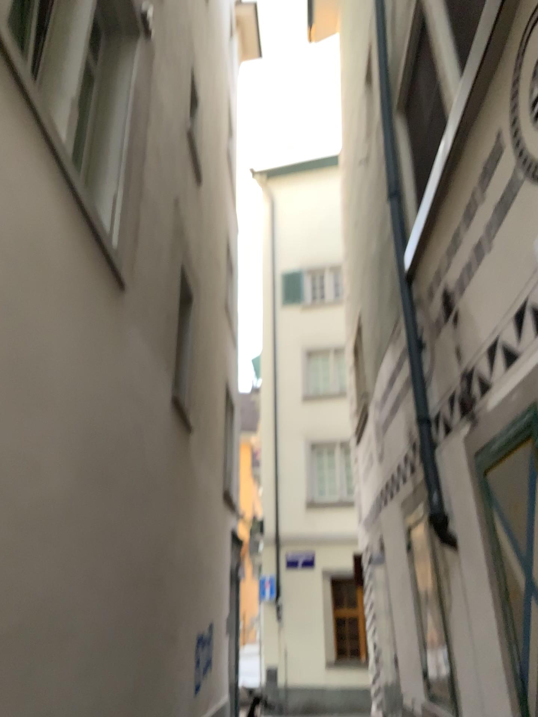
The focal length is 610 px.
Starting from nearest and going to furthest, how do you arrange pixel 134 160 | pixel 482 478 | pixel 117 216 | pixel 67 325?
pixel 67 325 < pixel 482 478 < pixel 117 216 < pixel 134 160

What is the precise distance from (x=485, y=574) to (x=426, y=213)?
2.31m

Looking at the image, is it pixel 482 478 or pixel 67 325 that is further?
pixel 482 478

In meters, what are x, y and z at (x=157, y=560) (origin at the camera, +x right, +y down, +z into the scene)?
(-0.85, 1.54, 4.57)

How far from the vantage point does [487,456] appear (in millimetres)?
3184

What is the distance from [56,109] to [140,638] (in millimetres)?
3260

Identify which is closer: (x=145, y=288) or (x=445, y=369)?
(x=445, y=369)

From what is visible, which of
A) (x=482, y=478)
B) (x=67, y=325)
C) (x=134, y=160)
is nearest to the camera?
(x=67, y=325)

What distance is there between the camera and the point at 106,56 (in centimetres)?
426

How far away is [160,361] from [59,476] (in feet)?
7.53

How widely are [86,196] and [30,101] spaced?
950 mm

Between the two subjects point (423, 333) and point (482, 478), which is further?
point (423, 333)

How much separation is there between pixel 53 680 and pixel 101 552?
2.48 feet

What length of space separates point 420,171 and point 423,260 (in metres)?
0.69

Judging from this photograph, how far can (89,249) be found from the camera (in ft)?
10.5

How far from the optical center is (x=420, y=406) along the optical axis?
4.45m

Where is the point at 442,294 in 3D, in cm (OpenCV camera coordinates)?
(110, -40, 387)

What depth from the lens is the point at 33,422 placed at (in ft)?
7.81

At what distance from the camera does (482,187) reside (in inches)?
124

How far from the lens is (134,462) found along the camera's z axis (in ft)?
13.0

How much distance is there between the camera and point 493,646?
3320 millimetres

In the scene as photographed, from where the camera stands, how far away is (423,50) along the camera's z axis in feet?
14.2

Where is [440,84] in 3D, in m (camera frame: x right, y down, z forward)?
(1.15, -1.84, 4.09)
